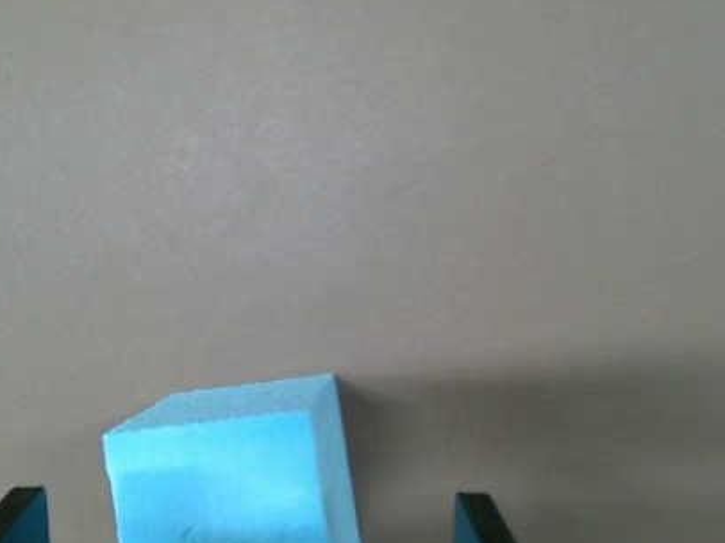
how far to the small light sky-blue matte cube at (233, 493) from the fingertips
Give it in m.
0.018 m

